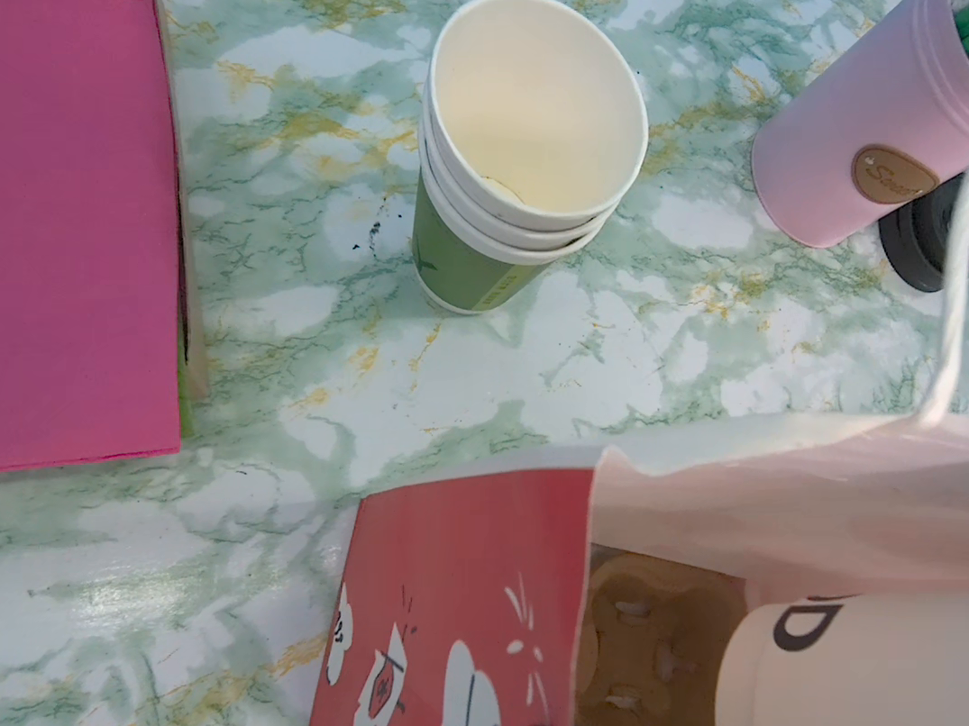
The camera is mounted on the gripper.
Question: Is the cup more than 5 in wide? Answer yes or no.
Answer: No.

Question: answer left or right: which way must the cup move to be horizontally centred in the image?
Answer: Left.

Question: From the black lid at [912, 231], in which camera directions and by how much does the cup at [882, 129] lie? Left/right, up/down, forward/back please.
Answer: Left 3.4 in / up 1.0 in / back 4.4 in.

